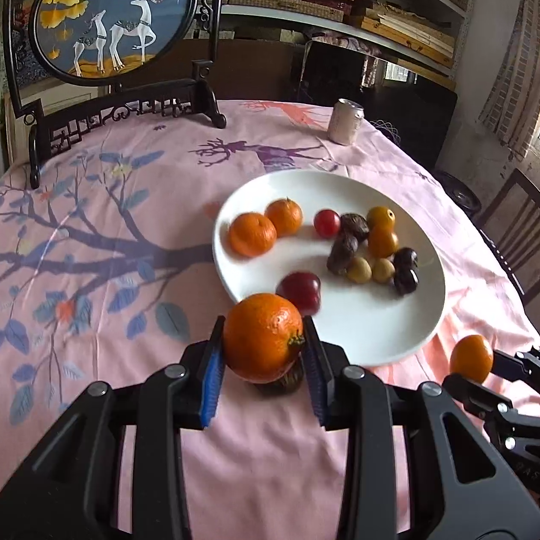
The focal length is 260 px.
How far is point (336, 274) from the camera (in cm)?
25.3
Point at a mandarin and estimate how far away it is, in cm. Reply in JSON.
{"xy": [264, 328], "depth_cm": 9.5}
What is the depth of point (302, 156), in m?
0.424
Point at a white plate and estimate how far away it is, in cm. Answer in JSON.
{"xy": [378, 326], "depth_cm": 22.8}
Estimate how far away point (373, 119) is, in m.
1.125
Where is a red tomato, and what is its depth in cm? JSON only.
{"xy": [326, 222], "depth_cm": 27.9}
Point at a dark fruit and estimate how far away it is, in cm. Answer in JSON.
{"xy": [300, 287], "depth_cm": 20.3}
